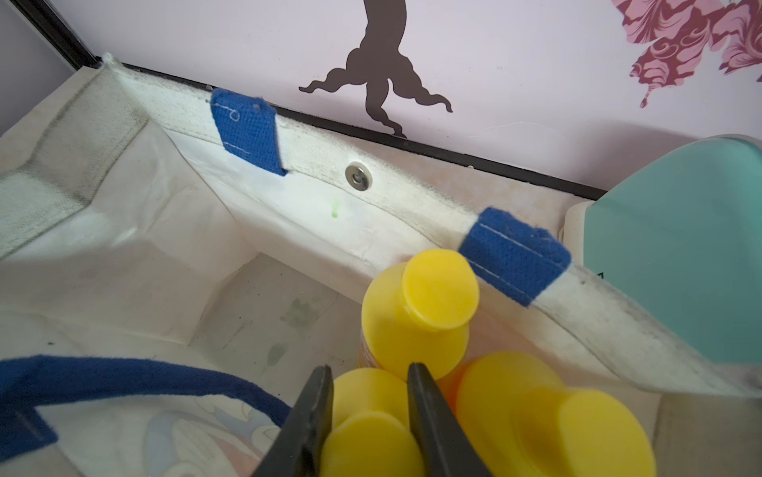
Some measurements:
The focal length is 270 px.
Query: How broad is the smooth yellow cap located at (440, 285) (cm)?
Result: Maybe 2.9 cm.
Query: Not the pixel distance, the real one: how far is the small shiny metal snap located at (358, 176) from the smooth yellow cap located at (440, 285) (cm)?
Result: It comes to 6.5 cm.
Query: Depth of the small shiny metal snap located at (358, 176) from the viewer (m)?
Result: Estimated at 0.134 m.
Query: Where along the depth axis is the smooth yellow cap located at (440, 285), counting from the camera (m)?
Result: It's 0.099 m away.
